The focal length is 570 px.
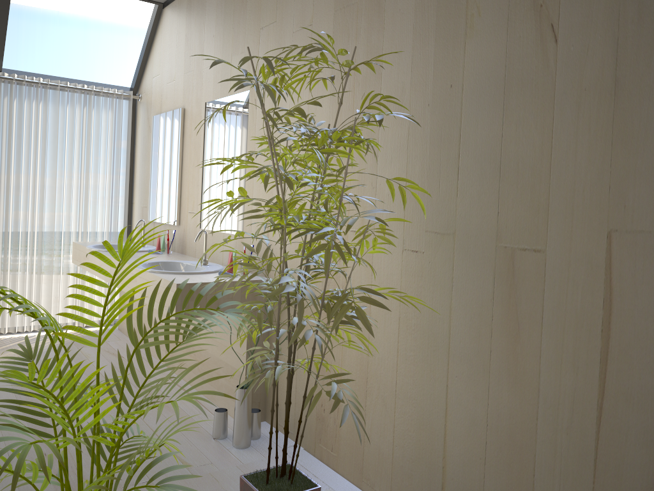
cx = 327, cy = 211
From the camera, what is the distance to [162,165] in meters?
4.47

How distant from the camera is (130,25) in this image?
14390 mm

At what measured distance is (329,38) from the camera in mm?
1687

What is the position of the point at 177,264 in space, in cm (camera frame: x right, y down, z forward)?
(-94, 34, 355)

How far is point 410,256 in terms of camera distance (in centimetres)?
219

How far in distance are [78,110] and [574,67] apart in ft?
14.0

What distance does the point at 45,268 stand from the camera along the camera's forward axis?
4706 mm

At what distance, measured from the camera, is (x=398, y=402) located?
2.22 meters

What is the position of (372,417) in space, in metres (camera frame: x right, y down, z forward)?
(0.19, 0.86, 2.35)

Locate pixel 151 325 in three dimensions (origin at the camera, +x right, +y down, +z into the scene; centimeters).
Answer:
(-48, 31, 154)

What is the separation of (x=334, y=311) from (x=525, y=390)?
2.18 ft

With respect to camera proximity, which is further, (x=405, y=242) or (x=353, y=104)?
(x=353, y=104)

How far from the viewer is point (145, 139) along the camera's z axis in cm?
491

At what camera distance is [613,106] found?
5.11ft

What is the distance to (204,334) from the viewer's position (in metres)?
1.64

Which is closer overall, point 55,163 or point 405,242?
point 405,242

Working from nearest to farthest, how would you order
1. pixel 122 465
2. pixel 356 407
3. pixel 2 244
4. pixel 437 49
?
pixel 122 465 < pixel 356 407 < pixel 437 49 < pixel 2 244

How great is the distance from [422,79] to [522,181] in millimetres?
612

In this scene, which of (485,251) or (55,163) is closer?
(485,251)

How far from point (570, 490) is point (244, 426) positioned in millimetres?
1566

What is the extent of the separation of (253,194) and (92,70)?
1261cm

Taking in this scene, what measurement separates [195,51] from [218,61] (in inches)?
111

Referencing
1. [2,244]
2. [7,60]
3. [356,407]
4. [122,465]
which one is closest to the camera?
[122,465]
